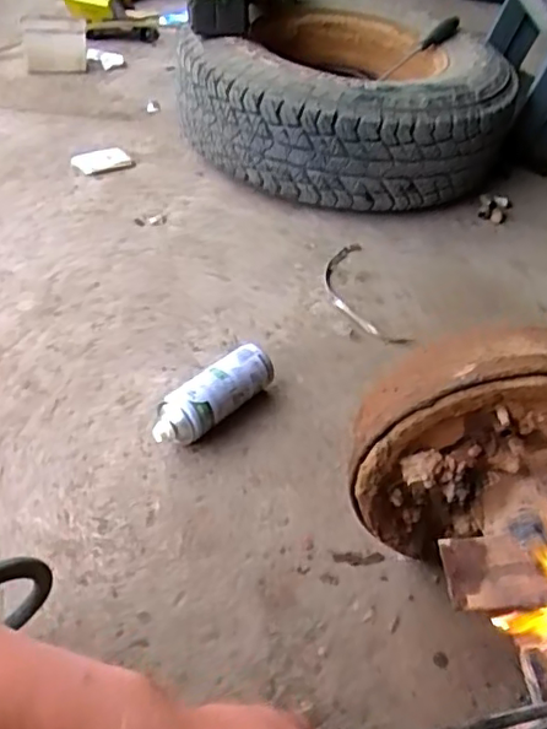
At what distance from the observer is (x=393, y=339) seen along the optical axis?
3.485 feet

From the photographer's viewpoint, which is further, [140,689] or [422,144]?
[422,144]

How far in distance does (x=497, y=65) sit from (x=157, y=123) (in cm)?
68.5

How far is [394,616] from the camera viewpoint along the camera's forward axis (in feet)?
2.47

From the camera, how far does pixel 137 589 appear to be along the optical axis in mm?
738

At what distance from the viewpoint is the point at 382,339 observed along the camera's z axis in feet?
3.45

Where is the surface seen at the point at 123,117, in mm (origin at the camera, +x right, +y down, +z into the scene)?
(-329, -541, 1461)

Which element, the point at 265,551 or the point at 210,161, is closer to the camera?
the point at 265,551

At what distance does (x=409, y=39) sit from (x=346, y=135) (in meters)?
0.46

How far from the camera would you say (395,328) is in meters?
1.08

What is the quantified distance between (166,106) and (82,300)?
0.61m

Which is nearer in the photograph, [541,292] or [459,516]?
[459,516]

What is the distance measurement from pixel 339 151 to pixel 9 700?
1.01 metres

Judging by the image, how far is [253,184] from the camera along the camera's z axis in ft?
4.07

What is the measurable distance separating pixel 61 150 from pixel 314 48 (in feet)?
1.90

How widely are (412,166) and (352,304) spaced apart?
11.11 inches

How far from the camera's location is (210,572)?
761 mm

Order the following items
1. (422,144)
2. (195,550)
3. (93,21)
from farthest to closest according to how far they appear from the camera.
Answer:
1. (93,21)
2. (422,144)
3. (195,550)

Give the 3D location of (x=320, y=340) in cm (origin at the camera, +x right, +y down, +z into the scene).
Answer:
(7.1, -3.7, 103.7)

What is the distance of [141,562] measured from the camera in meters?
0.76

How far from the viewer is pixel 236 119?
117.5cm

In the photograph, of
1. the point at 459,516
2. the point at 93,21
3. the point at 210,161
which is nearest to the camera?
the point at 459,516

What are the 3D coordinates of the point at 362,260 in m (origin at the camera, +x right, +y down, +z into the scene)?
(0.156, -0.182, 1.194)
